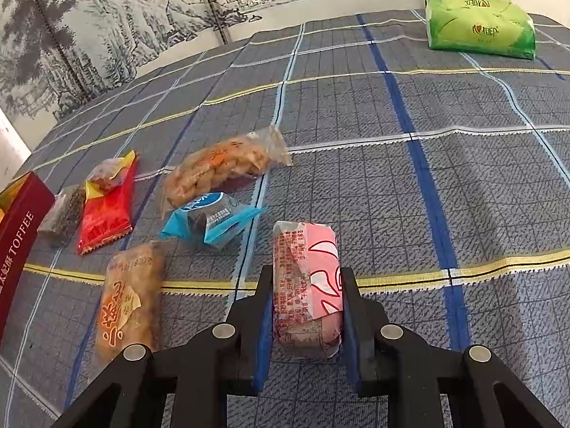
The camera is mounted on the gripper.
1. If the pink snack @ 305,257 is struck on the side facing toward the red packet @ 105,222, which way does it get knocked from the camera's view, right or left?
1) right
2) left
1) right
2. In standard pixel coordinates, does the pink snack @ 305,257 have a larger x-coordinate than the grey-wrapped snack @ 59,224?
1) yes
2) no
1) yes
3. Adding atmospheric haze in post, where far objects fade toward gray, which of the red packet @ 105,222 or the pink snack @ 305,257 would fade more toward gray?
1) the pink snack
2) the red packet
2) the red packet
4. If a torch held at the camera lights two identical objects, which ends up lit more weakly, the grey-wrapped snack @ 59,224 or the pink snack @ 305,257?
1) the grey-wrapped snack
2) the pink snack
1) the grey-wrapped snack
